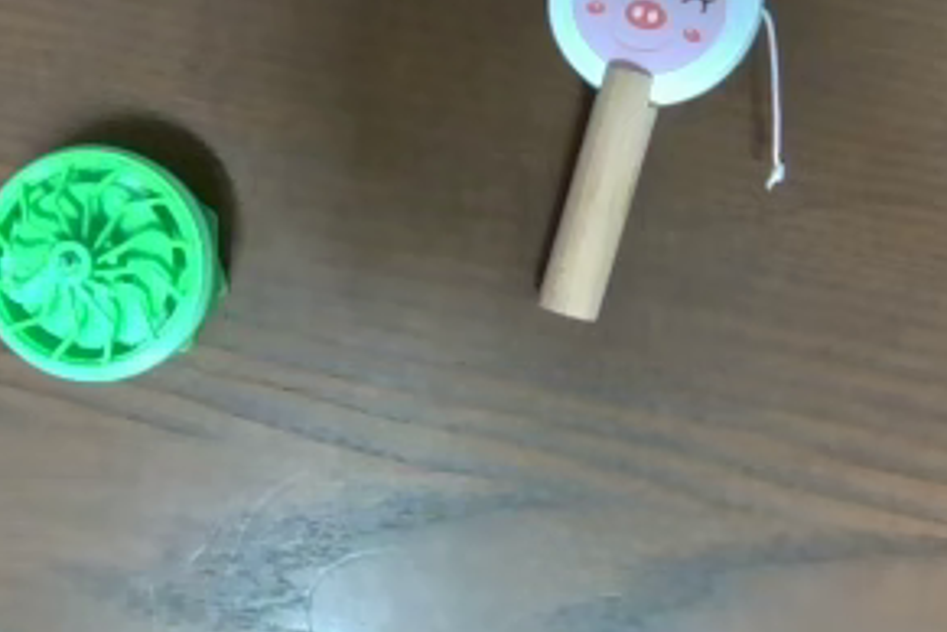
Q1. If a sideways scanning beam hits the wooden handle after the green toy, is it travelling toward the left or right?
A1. right

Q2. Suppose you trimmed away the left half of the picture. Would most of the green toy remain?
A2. no

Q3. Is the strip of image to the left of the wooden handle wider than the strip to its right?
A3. yes

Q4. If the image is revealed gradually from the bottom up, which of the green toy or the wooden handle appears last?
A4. the wooden handle

